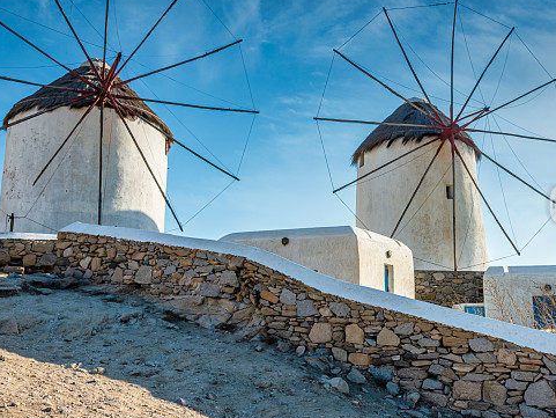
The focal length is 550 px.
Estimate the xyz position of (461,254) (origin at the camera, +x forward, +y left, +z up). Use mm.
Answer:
(15822, -5512, -1357)

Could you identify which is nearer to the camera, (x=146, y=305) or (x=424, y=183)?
(x=146, y=305)

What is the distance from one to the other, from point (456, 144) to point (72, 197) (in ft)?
36.1

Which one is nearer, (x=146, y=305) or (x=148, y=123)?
(x=146, y=305)

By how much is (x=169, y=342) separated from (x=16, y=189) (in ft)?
31.3

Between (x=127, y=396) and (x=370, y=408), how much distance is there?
2180 millimetres

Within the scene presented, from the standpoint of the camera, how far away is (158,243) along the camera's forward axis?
302 inches

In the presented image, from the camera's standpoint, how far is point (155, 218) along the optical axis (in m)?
14.8

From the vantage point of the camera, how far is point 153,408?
4510 mm

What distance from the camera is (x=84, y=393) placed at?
4.54m

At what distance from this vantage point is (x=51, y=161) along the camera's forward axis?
13366mm

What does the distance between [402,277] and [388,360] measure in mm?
5341

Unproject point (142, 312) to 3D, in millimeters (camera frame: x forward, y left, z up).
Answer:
(6908, 1623, -1254)

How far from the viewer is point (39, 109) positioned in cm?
1404

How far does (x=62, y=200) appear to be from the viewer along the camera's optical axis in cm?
1338

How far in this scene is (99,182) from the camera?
1257cm

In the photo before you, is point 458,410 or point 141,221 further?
point 141,221

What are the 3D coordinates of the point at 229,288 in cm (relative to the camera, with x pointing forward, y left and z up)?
(696, 59, -100)

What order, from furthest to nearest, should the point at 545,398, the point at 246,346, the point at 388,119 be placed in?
the point at 388,119
the point at 246,346
the point at 545,398

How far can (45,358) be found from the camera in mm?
5290

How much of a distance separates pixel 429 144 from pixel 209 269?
10.8 m

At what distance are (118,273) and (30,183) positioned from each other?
7.01 meters

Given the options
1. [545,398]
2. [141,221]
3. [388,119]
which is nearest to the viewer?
[545,398]
